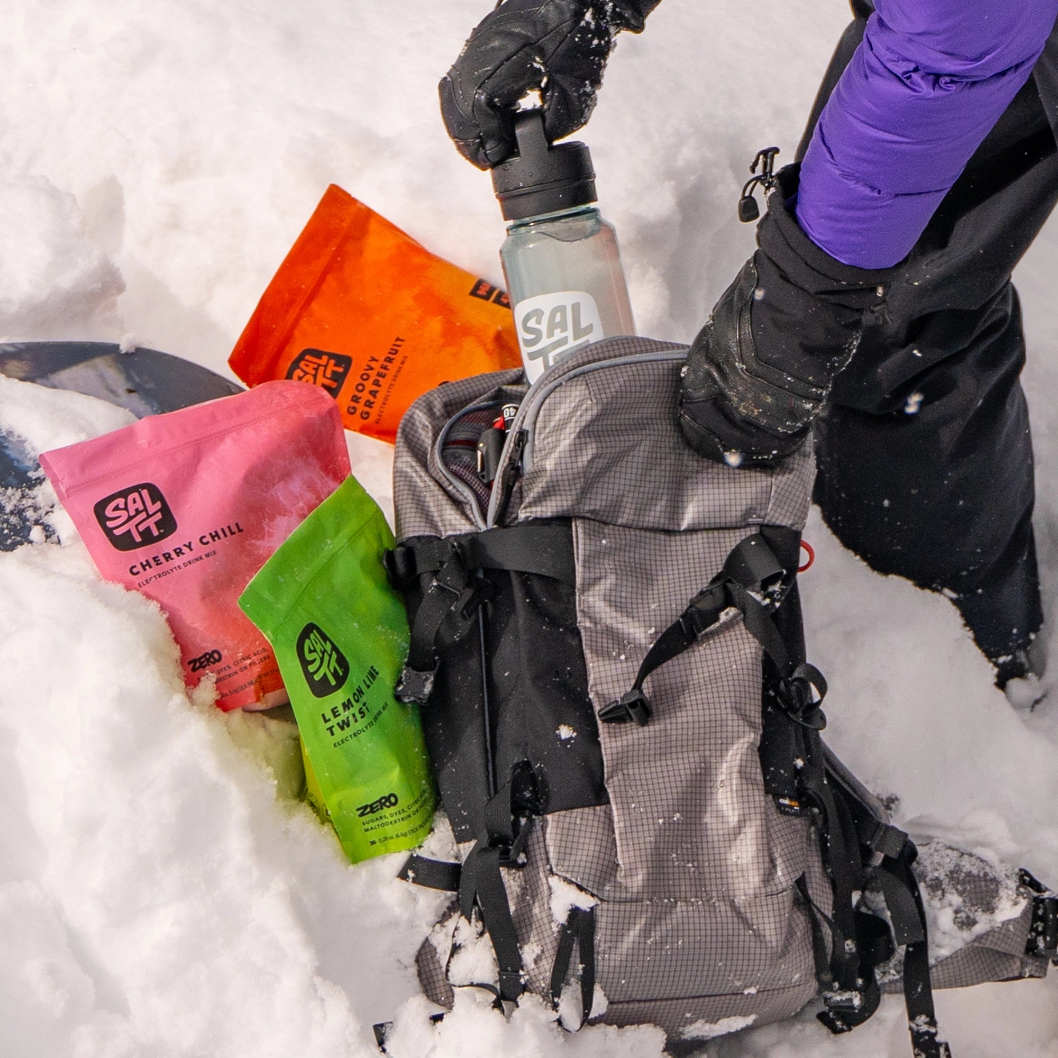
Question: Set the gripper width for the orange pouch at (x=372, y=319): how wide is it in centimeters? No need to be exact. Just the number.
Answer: 17

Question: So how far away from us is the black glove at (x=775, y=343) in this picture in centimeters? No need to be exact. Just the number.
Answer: 80

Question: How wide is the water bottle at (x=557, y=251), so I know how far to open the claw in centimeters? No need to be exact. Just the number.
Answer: 9

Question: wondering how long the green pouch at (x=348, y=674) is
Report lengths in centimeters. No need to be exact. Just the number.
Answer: 23

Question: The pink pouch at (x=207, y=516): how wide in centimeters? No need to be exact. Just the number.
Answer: 17

